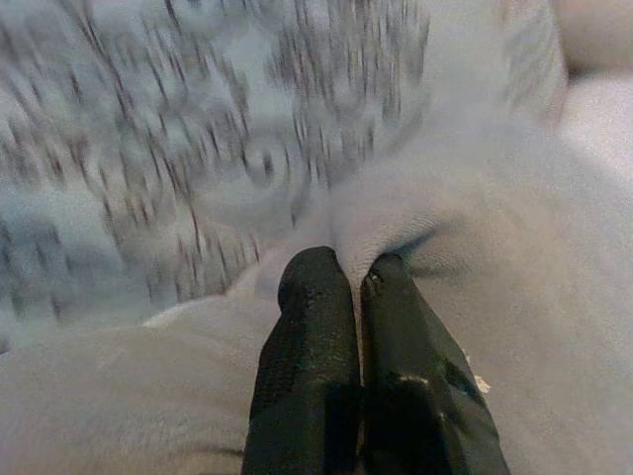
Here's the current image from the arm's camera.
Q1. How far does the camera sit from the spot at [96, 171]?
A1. Depth: 14.6 centimetres.

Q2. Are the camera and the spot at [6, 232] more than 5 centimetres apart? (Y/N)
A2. Y

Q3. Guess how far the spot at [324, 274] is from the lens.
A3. Around 8.0 centimetres.

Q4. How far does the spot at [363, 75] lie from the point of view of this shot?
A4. 25.6 centimetres.

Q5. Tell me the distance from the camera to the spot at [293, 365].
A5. Roughly 6.2 centimetres.

